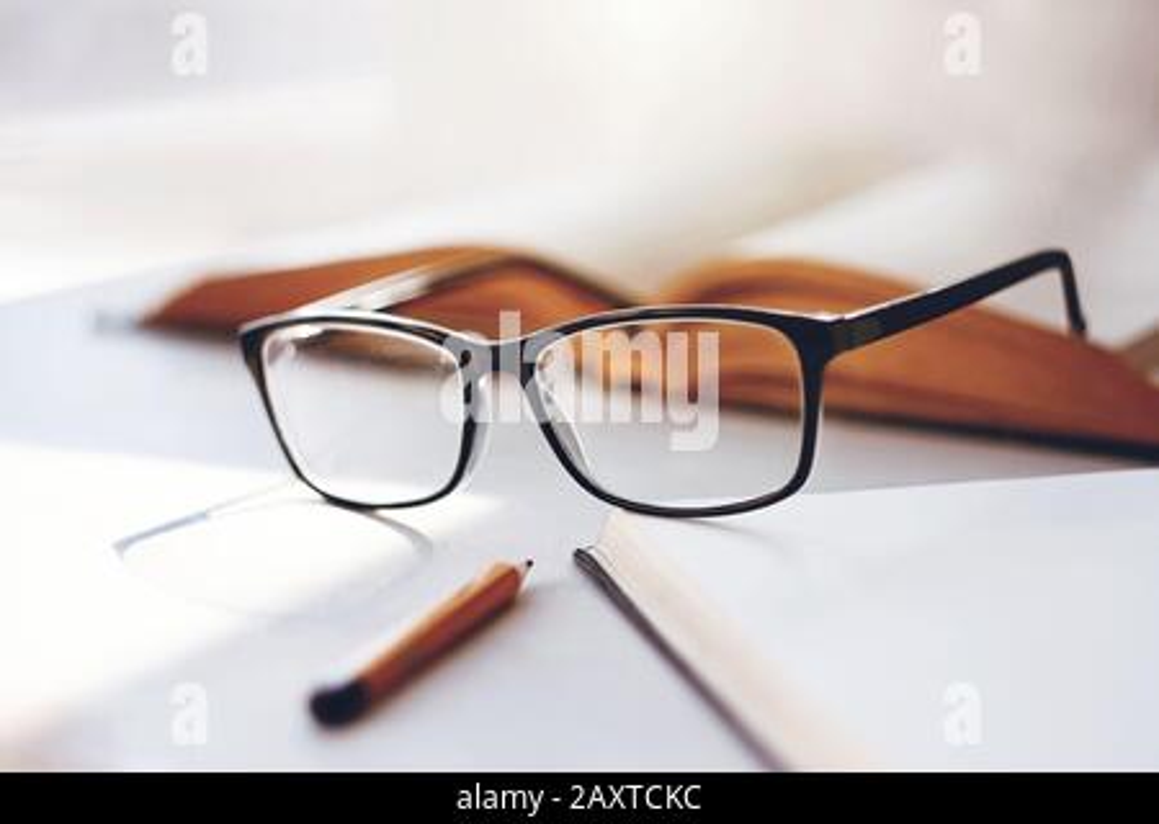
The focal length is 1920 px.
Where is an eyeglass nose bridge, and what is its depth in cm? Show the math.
Position in the image: (498, 359)
Opposite edges: (459, 359), (531, 359)
Size in the image = 531 − 459 = 72 px
Actual size ≈ 1.7 cm
Distance = focal length × actual size ÷ size in the image = 1920 × 1.7 ÷ 72 = 45.3 cm
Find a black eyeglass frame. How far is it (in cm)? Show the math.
Position in the image: (534, 343)
Opposite edges: (256, 382), (1083, 328)
Size in the image = √((1083 − 256)² + (382 − 328)²) = 829 px
Actual size ≈ 19.5 cm
Distance = focal length × actual size ÷ size in the image = 1920 × 19.5 ÷ 829 = 45.2 cm
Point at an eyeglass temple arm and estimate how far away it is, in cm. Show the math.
Position in the image: (959, 299)
Opposite edges: (838, 330), (1072, 274)
Size in the image = √((1072 − 838)² + (330 − 274)²) = 241 px
Actual size ≈ 5.6 cm
Distance = focal length × actual size ÷ size in the image = 1920 × 5.6 ÷ 241 = 44.6 cm
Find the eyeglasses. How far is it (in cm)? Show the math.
Position in the image: (573, 390)
Opposite edges: (263, 397), (1083, 328)
Size in the image = √((1083 − 263)² + (397 − 328)²) = 823 px
Actual size ≈ 20.8 cm
Distance = focal length × actual size ÷ size in the image = 1920 × 20.8 ÷ 823 = 48.5 cm
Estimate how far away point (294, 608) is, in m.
0.398
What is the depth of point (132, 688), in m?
0.370
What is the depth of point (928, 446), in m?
0.486
